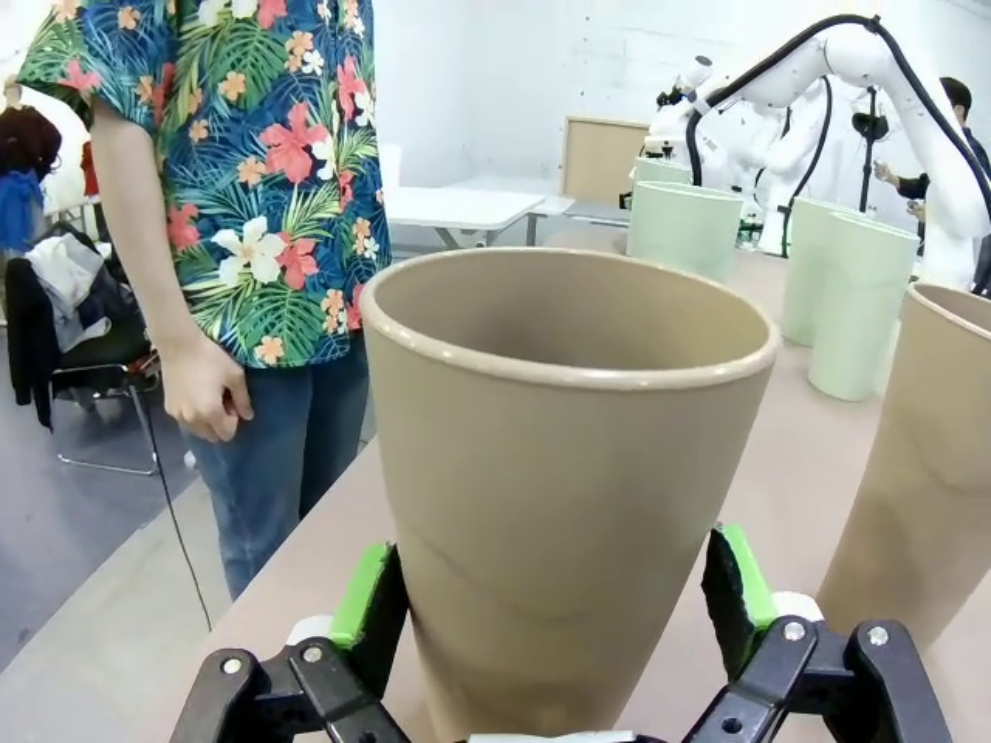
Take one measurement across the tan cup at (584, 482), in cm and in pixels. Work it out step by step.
Real size ~ 6.3 cm
Opposite edges: (392, 509), (737, 461)
Apparent size = sqrt((737 - 392)**2 + (509 - 461)**2) = 348 px
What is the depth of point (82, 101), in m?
0.364
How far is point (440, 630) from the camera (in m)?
0.108
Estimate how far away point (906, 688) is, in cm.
6.0
